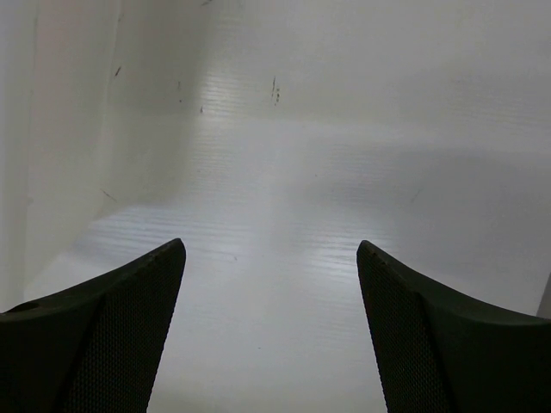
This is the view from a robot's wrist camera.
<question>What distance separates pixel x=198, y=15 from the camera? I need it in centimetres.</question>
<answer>23.3</answer>
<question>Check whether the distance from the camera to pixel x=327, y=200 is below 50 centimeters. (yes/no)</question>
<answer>Yes.</answer>
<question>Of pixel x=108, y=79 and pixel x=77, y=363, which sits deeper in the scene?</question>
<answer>pixel x=108, y=79</answer>
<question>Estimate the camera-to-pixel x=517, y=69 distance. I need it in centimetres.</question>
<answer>23.1</answer>
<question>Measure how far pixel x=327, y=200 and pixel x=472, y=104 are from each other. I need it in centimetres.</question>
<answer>12.4</answer>
